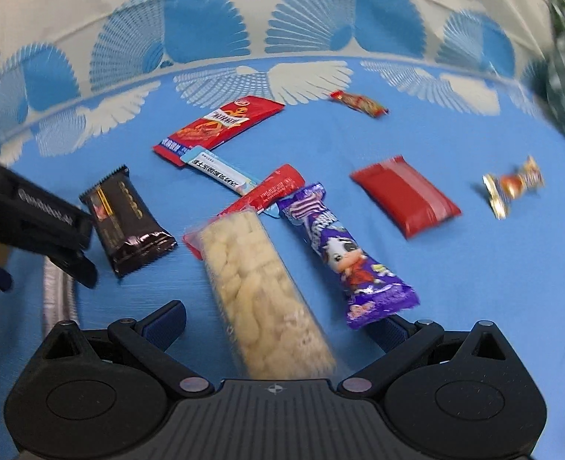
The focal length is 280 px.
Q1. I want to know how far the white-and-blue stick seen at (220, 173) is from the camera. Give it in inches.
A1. I'd estimate 8.9 inches.

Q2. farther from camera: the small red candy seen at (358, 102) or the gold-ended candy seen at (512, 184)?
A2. the small red candy

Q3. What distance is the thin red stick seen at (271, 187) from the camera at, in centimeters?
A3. Roughly 21.3 centimeters.

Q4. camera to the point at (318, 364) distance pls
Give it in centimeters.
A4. It's about 11.2 centimeters away.

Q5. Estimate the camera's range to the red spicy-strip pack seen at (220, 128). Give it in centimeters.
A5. The depth is 26.7 centimeters.

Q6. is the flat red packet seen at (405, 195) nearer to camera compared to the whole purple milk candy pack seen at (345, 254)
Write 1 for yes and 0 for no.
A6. 0

